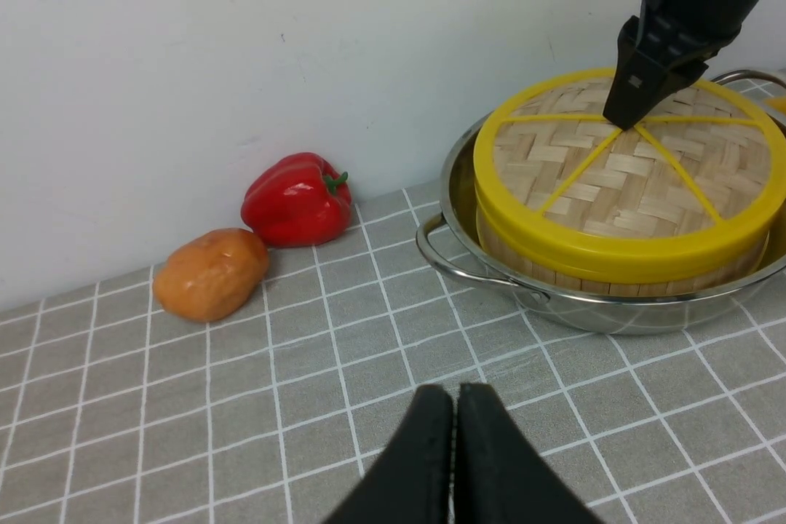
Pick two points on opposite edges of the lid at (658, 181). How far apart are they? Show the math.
Actual size ~ 20.4 cm
Edge pixels: (473, 159), (785, 196)
Apparent size = sqrt((785 - 473)**2 + (196 - 159)**2) = 314 px
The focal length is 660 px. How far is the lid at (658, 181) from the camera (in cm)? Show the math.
Depth = focal length * actual size / apparent size = 660 * 20.4 / 314 = 42.9 cm
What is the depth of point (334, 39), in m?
0.520
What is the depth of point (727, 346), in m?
0.440
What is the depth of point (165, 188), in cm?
55.5
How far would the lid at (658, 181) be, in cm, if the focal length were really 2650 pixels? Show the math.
Depth = focal length * actual size / apparent size = 2650 * 20.4 / 314 = 172.2 cm
